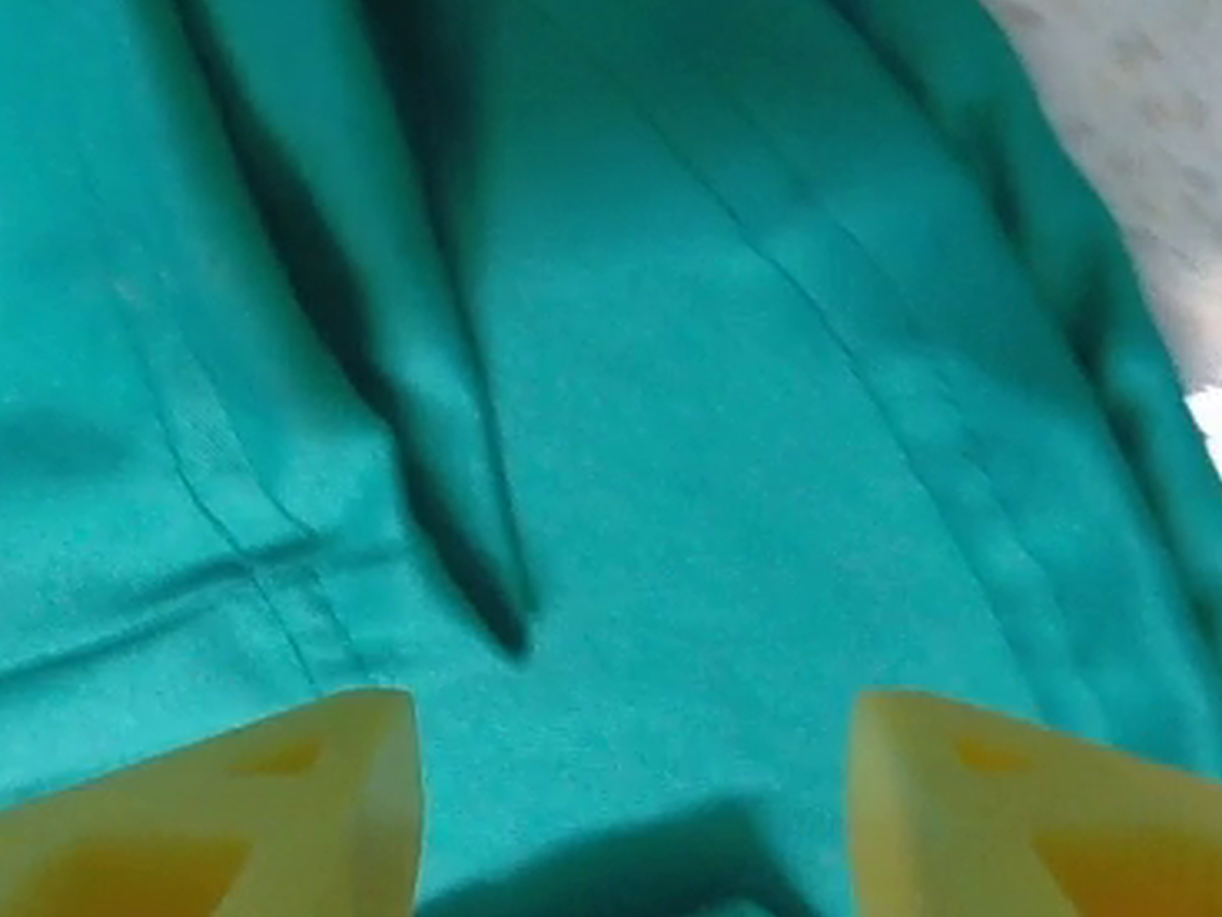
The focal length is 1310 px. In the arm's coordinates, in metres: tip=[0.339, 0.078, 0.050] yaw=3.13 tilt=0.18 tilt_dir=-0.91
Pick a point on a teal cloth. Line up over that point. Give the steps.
Teal cloth: at (280, 151)
Where the gripper would land: (672, 506)
Offset right in the picture ~ -0.034 m
Offset up in the picture ~ 0.037 m
Picture right, in the arm's axes = (cos(yaw), sin(yaw)) = (cos(3.13), sin(3.13)) = (-1.000, 0.012)
Picture up, in the arm's axes = (-sin(yaw), cos(yaw)) = (-0.012, -1.000)
Move = offset right * picture right + offset up * picture up = -0.034 * (-1.000, 0.012) + 0.037 * (-0.012, -1.000) = (0.034, -0.037) m
Target = tip + move = (0.339, 0.078) + (0.034, -0.037) = (0.373, 0.041) m
Distance to move = sqrt(0.034**2 + (-0.037)**2) = 0.050 m
Lined up before the move (within 0.02 m)? 0.050 >= 0.02, so no
